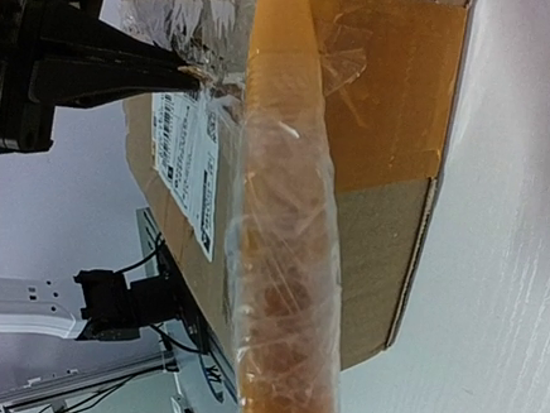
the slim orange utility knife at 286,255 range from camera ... 2.4 inches
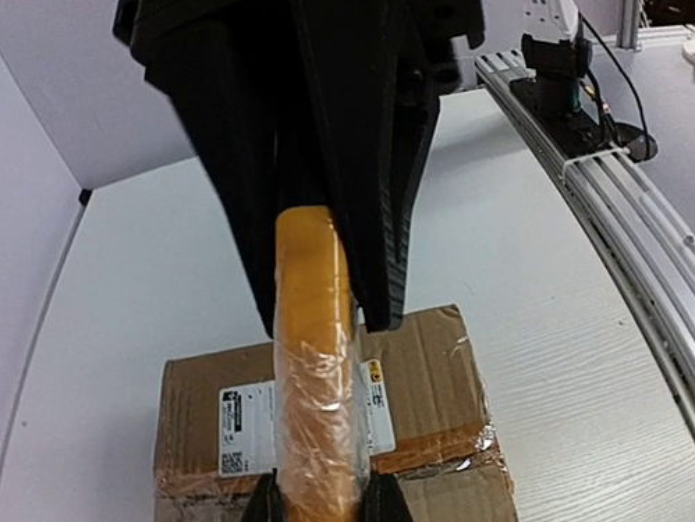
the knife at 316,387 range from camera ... 3.3 inches
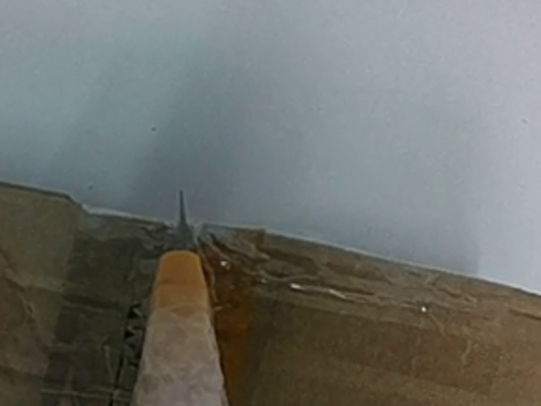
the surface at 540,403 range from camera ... 7.1 inches
